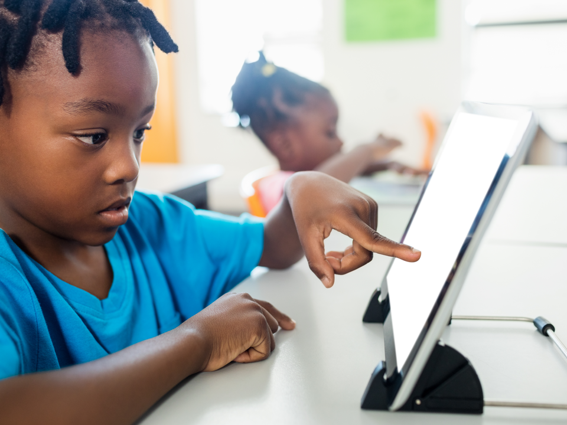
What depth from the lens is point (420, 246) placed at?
58cm

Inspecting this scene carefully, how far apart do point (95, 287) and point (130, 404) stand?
33 cm

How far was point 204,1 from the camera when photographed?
12.8 feet

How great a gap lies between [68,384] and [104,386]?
3 cm

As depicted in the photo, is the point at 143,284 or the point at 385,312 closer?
the point at 385,312

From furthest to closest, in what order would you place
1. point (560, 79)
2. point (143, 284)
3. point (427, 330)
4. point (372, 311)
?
point (560, 79), point (143, 284), point (372, 311), point (427, 330)

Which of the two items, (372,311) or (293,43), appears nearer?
(372,311)

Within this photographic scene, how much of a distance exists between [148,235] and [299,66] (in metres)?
3.19

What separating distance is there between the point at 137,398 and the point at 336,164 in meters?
1.36

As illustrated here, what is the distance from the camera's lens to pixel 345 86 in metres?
3.68

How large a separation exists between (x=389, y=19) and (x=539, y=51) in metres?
1.00

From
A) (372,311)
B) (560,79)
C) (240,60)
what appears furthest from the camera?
(240,60)

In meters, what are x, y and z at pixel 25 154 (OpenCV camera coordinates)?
(-0.30, -0.07, 0.59)

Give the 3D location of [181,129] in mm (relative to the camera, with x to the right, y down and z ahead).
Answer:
(-828, -675, 4111)

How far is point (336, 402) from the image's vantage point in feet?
1.58

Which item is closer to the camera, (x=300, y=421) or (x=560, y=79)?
(x=300, y=421)

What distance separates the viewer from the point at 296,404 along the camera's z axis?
0.48 metres

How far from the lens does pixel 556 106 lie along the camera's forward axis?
11.1ft

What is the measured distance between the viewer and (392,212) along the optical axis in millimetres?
1397

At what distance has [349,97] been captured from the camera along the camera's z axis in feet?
12.1

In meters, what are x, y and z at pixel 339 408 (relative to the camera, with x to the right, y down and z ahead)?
(0.05, 0.18, 0.47)

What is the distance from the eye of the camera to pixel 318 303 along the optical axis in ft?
2.48

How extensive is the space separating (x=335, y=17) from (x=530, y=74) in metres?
1.37
